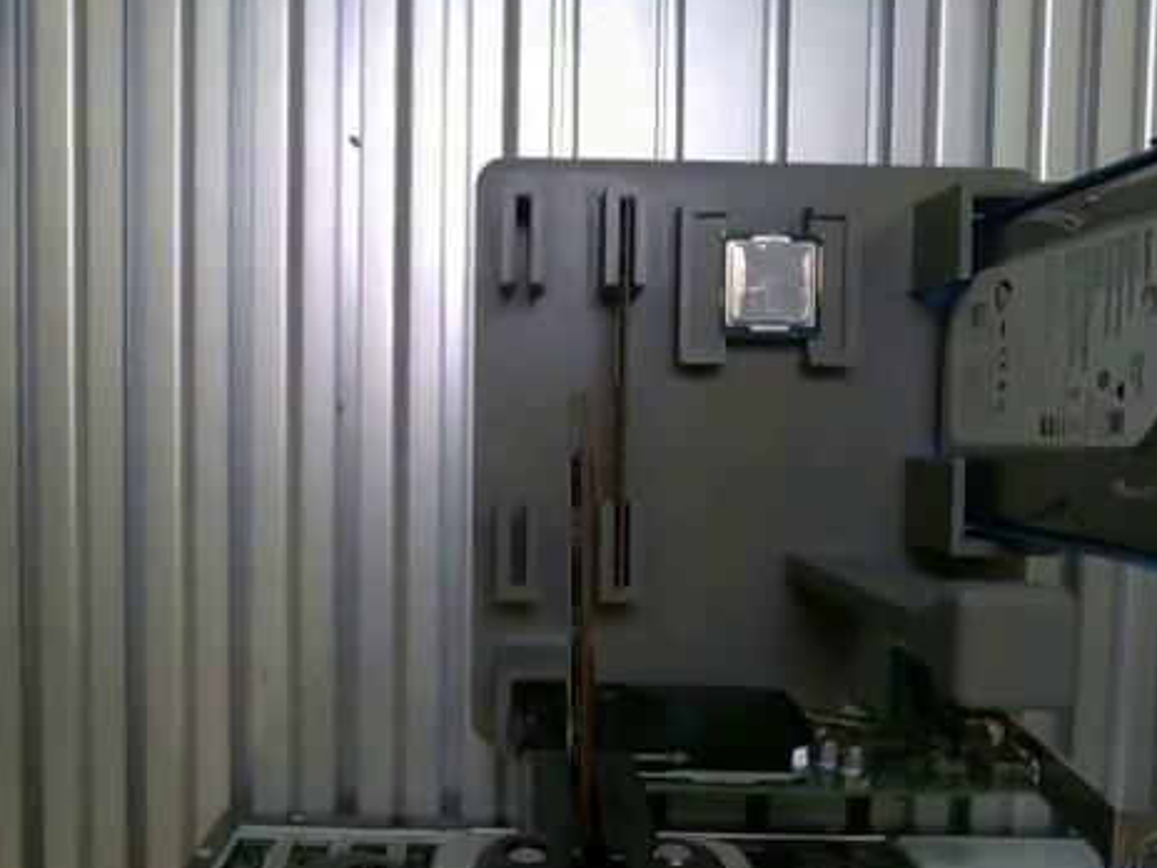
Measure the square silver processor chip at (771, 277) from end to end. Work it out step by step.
Actual size ≈ 3.6 cm
Edges: (771, 235), (771, 337)
Size in the image = 337 - 235 = 102 px
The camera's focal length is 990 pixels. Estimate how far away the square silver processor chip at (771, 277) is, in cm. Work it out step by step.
Depth = focal length · actual size / size in the image = 990 · 3.6 / 102 = 34.9 cm
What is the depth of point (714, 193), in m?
0.356
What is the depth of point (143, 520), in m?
0.368
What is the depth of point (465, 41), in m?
0.362
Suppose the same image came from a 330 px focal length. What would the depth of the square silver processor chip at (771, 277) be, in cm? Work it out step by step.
Depth = focal length · actual size / size in the image = 330 · 3.6 / 102 = 11.6 cm
